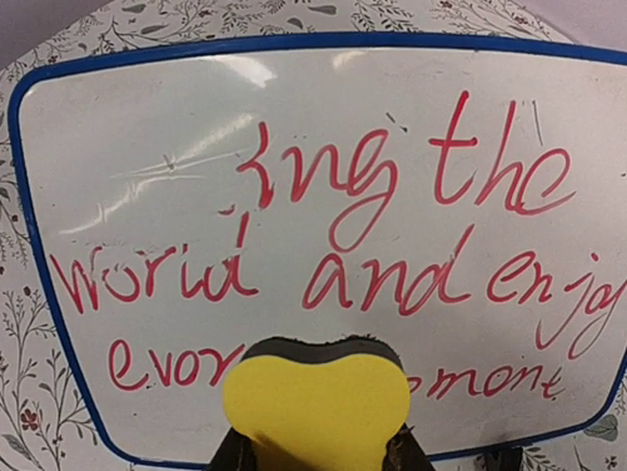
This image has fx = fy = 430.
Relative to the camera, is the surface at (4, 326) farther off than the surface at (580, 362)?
Yes.

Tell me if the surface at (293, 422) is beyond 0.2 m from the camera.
No.

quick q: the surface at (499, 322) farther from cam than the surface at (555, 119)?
Yes.

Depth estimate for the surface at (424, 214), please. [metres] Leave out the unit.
0.157

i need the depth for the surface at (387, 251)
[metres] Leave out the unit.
0.162

